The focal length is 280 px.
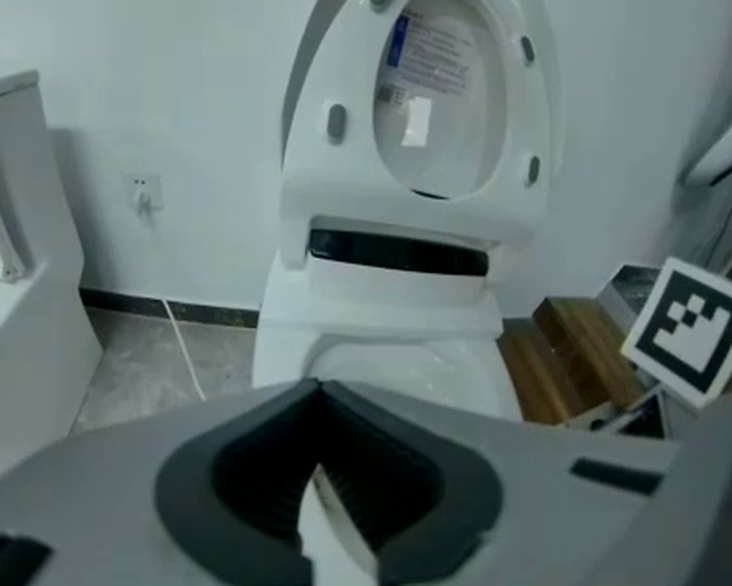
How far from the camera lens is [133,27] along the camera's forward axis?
0.25m

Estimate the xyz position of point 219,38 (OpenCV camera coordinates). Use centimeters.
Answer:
(-22.7, -40.4, 30.7)

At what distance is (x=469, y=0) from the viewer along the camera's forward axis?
10.71 inches

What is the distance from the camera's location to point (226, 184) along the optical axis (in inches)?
19.85

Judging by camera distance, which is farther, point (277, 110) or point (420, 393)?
point (420, 393)

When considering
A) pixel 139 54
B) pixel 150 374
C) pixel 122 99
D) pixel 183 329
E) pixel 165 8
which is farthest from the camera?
pixel 183 329

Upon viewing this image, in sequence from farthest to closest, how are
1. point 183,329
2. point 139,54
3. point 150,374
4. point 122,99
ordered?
point 183,329 > point 150,374 > point 122,99 > point 139,54

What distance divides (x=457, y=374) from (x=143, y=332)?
0.83m

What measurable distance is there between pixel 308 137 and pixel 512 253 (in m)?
0.37

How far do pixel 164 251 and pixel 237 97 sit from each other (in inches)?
16.59

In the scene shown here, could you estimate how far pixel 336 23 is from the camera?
24.2 centimetres

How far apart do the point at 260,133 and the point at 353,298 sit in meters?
0.34

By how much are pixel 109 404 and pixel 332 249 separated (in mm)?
715

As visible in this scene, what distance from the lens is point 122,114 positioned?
1.141 ft

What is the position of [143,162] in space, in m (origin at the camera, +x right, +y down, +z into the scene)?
(-0.443, -0.249, 0.425)

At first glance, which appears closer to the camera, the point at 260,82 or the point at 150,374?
the point at 260,82

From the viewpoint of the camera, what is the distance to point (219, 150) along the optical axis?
449 millimetres

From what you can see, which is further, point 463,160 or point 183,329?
point 183,329

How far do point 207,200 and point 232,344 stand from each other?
444 millimetres

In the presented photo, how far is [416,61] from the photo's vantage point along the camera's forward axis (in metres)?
0.33

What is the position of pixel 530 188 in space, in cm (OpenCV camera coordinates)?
(24.7, -14.4, 38.4)

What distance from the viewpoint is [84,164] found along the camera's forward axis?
387 mm

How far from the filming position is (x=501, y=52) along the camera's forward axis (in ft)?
1.01
